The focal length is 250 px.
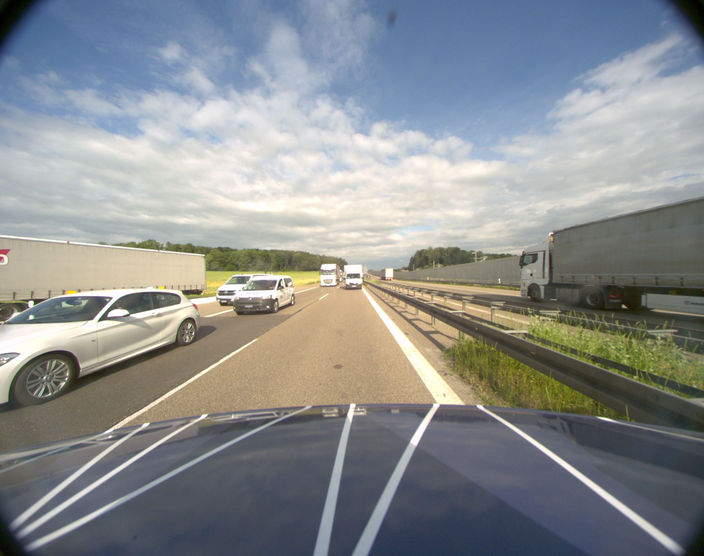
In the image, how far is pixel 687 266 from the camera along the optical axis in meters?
7.91

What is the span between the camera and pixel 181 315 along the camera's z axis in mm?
5852

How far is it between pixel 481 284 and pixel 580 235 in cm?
2923

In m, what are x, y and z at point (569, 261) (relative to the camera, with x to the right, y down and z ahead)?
(10.83, -0.98, 12.37)

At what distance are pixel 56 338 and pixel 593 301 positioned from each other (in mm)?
17137

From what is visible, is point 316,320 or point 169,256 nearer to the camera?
point 316,320

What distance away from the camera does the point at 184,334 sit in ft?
19.3

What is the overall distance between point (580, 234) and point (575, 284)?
2.55 m

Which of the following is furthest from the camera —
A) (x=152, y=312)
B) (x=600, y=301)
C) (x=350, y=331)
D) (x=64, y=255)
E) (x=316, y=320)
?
(x=64, y=255)

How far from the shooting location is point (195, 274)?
71.5 feet

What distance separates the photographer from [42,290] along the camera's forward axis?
509 inches

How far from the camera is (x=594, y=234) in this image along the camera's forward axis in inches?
436

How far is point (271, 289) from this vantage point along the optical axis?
13.0 metres

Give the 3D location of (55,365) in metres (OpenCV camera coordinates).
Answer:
(-4.15, 1.17, 3.45)

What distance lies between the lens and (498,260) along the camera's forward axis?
4232 centimetres

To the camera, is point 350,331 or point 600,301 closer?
point 350,331

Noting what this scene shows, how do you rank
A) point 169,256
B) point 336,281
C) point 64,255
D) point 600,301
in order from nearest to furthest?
point 600,301 < point 64,255 < point 169,256 < point 336,281

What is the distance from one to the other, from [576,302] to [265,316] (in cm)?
1479

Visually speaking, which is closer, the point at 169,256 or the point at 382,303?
the point at 382,303

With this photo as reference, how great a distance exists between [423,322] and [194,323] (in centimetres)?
701

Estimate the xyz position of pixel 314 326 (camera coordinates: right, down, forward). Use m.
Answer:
(-1.35, 1.59, 8.54)

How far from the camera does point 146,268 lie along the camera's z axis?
17897mm

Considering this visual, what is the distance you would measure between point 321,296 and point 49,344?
18951 millimetres
